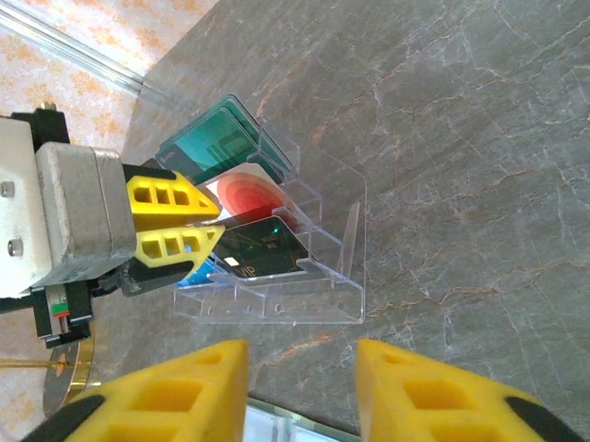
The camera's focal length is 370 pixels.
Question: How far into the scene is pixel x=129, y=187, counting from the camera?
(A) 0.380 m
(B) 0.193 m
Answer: (B)

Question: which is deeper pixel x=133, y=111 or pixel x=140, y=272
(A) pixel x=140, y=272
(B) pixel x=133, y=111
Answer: (B)

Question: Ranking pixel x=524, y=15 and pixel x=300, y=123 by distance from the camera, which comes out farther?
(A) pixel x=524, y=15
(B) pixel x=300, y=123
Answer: (B)

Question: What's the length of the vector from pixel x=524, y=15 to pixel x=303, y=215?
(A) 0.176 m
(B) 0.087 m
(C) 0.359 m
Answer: (A)

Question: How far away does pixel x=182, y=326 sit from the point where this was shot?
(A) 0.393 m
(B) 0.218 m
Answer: (A)

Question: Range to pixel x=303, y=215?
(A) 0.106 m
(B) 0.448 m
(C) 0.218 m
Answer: (C)

